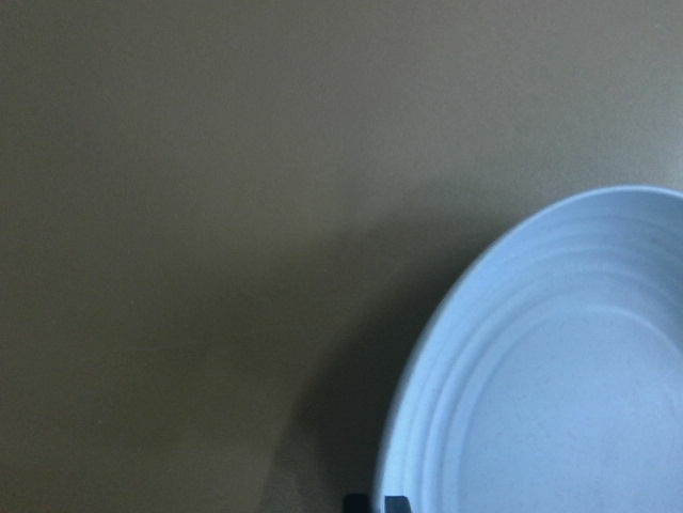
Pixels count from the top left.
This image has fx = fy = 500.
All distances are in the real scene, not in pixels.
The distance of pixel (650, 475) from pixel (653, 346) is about 2.2 in.
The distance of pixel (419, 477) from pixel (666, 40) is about 9.1 in.
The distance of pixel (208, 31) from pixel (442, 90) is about 3.7 in.
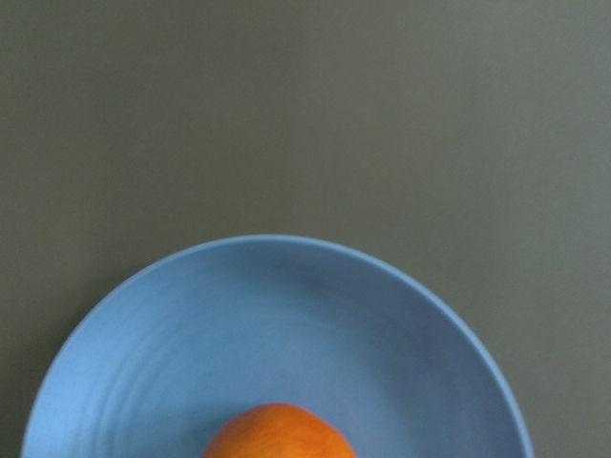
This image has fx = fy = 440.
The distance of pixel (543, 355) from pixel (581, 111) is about 4.6 in.
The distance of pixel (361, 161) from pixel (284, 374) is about 4.4 in.
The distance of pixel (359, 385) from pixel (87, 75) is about 8.4 in.
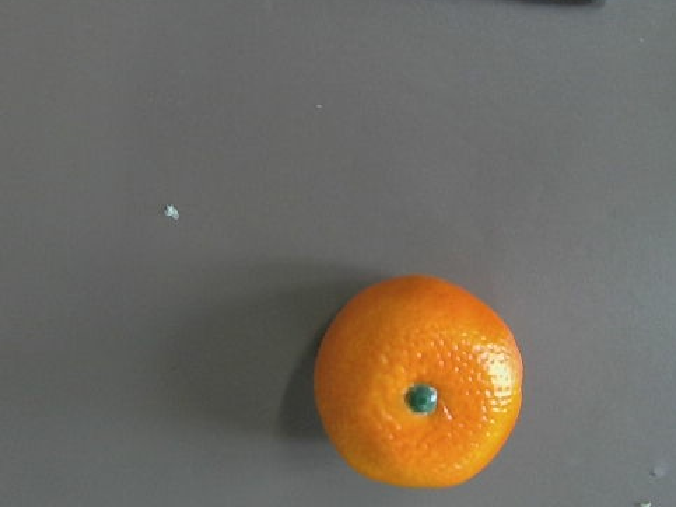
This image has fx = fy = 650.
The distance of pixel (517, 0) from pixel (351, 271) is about 4.9 in.
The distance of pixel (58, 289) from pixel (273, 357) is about 3.5 in.
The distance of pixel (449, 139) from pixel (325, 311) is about 3.3 in.
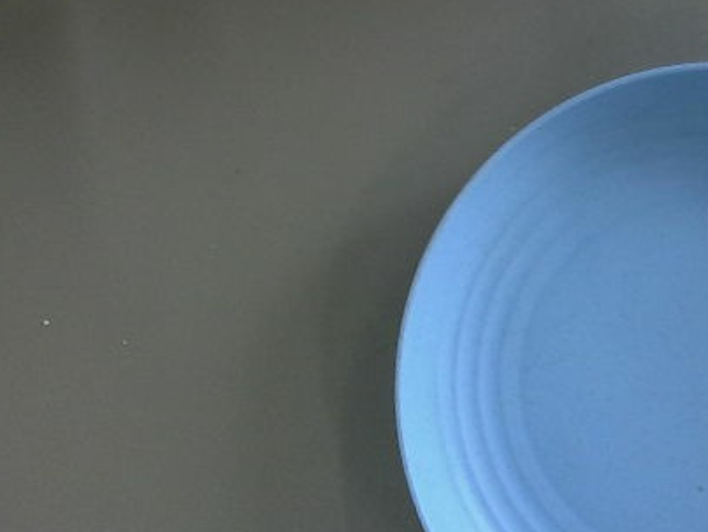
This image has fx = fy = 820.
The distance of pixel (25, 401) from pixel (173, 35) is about 4.8 in.
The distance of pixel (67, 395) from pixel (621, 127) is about 7.4 in.
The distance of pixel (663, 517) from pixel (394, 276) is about 4.3 in.
